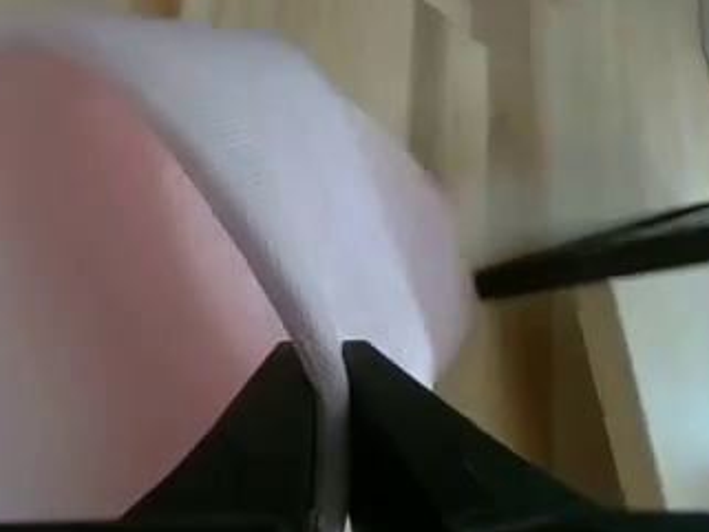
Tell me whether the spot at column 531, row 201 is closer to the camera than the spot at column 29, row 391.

Nope.

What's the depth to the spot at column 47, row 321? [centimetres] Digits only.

14.0

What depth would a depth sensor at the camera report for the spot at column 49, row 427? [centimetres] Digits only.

13.7

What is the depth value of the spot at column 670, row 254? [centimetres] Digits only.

22.3

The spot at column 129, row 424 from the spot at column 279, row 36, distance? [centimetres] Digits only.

11.7

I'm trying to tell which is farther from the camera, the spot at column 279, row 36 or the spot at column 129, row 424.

spot at column 279, row 36

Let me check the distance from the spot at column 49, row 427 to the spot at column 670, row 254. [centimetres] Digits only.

17.8

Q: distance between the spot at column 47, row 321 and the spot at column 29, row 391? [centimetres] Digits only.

1.5

